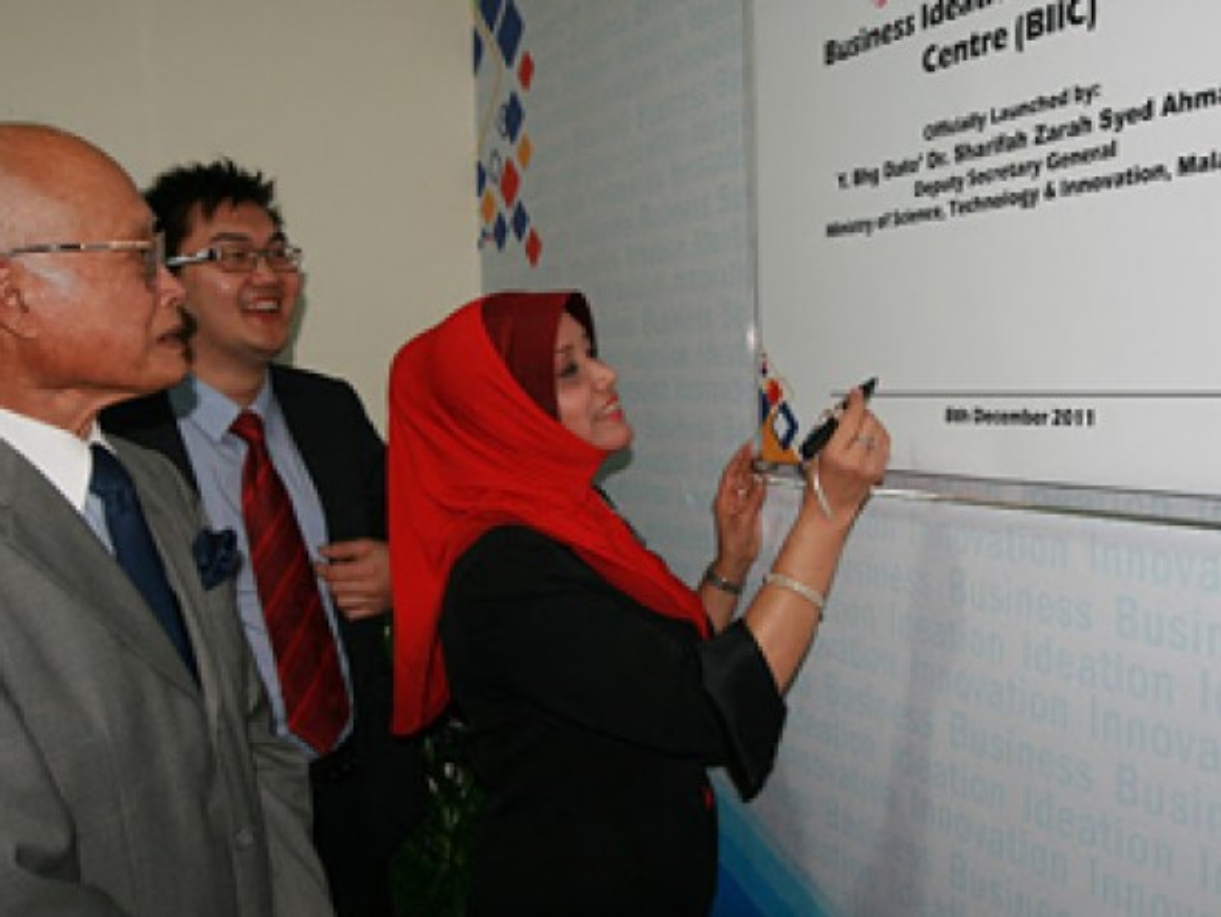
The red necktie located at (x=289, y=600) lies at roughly 1.6m from the camera.
